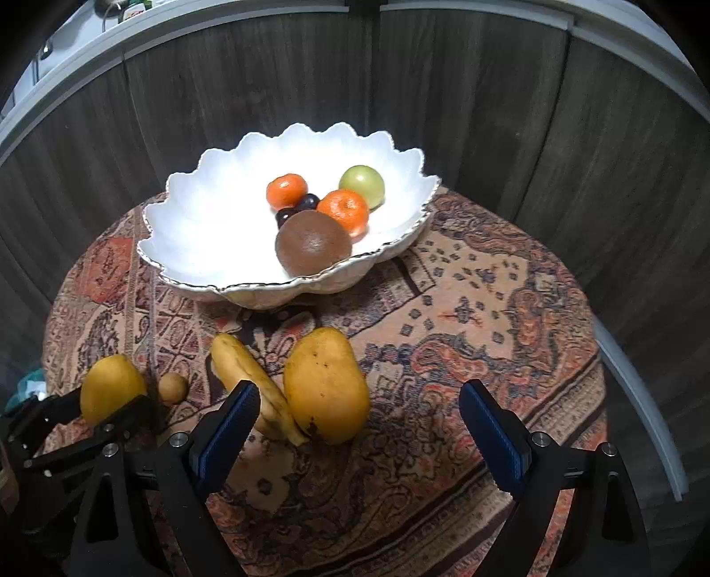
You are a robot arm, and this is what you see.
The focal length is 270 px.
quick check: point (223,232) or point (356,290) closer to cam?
point (356,290)

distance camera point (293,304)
22.0 cm

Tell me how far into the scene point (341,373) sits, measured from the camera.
15.2 cm

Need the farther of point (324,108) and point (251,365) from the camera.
point (324,108)

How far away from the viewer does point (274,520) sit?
12.3 cm

